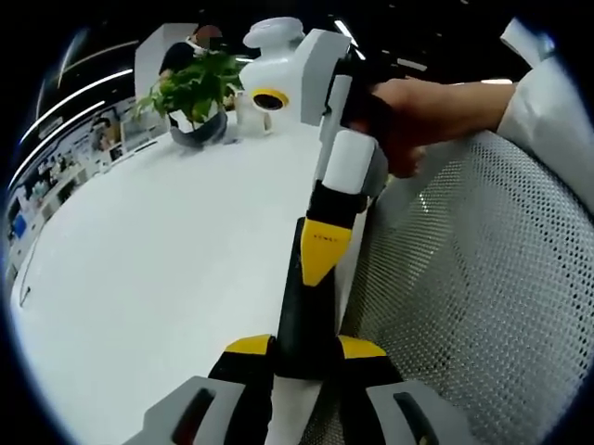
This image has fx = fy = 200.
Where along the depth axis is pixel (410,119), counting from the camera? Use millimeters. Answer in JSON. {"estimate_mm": 94}
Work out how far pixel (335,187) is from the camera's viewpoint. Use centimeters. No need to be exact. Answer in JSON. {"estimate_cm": 9}
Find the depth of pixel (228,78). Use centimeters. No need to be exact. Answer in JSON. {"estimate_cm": 40}
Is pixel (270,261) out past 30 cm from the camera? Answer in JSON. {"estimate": false}
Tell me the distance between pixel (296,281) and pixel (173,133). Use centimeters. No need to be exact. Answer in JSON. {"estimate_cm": 53}
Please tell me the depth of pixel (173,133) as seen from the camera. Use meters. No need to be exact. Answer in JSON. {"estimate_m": 0.38}
